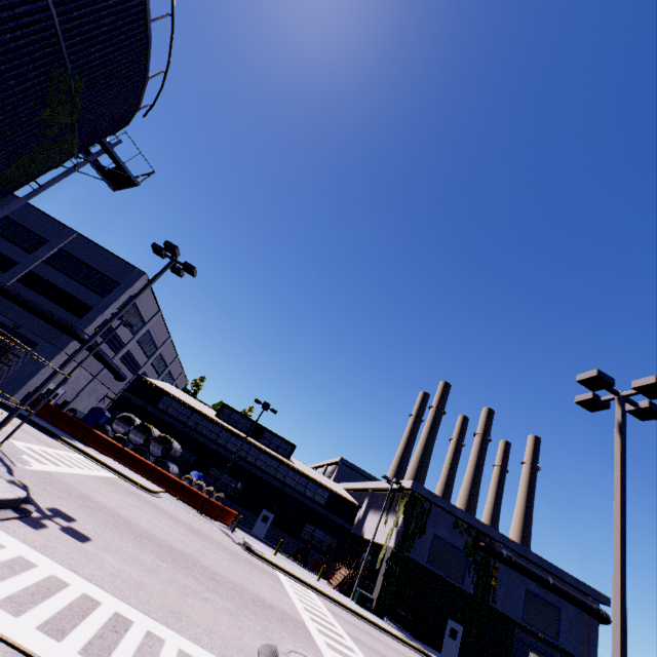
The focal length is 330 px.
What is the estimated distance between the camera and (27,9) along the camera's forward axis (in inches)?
288

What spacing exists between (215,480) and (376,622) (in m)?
20.7

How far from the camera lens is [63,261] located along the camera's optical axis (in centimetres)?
3184

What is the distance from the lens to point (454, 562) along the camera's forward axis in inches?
1184

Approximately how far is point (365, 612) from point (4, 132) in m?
33.2

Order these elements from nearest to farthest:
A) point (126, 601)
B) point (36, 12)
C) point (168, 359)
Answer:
1. point (126, 601)
2. point (36, 12)
3. point (168, 359)

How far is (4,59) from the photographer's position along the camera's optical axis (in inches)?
295

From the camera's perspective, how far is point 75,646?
4812 millimetres

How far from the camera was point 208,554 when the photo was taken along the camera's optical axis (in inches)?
597

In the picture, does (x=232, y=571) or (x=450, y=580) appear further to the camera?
(x=450, y=580)

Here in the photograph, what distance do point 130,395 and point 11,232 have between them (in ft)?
63.9

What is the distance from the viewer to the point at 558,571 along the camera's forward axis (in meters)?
31.0

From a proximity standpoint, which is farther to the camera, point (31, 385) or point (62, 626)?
point (31, 385)

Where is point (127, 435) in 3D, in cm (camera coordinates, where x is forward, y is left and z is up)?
(2906, 1776, -949)

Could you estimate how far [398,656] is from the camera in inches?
692

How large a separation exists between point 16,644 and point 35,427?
23.4m

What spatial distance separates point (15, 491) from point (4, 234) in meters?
35.3

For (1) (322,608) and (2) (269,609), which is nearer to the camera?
(2) (269,609)

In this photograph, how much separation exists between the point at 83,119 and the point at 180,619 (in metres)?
14.6

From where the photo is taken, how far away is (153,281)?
15.6 metres

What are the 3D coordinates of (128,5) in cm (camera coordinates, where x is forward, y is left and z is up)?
(924, 562, 908)

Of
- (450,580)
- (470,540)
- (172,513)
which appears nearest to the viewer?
(172,513)

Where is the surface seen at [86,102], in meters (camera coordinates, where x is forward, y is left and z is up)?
(10.20, 7.50, 7.03)
